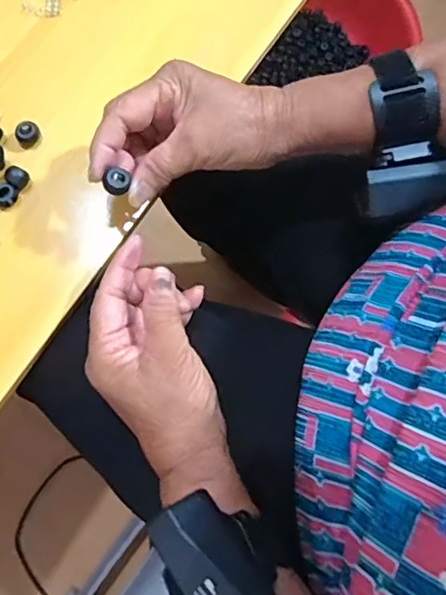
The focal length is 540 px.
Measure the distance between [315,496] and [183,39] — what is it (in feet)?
1.124

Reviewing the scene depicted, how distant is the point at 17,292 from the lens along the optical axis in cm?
38.2

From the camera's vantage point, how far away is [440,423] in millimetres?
230

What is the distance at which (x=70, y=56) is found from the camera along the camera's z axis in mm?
403

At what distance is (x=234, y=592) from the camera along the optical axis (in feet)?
0.844

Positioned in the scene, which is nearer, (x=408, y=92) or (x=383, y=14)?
(x=408, y=92)

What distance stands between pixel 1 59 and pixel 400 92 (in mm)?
292

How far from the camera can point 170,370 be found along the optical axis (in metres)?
0.320

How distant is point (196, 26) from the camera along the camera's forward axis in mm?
420

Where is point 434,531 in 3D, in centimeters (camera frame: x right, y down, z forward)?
(7.4, 8.1, 21.4)

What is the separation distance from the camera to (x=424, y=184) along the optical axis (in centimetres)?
34.0

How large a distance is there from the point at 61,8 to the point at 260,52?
0.166m

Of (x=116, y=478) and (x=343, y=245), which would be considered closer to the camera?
(x=116, y=478)

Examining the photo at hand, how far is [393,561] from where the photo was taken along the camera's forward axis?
8.84 inches

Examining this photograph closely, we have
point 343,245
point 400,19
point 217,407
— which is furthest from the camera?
point 400,19

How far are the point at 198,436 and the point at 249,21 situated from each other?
1.060 feet

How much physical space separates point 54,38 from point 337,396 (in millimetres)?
336

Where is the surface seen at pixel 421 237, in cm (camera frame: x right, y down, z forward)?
(11.8, -3.8, 33.6)

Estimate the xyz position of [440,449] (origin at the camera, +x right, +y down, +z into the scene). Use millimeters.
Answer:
(82, 56, 225)

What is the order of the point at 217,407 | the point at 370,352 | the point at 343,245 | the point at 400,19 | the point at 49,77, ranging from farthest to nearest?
the point at 400,19 > the point at 343,245 > the point at 49,77 > the point at 217,407 > the point at 370,352

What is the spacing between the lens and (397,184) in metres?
0.339

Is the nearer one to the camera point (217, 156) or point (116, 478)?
point (217, 156)
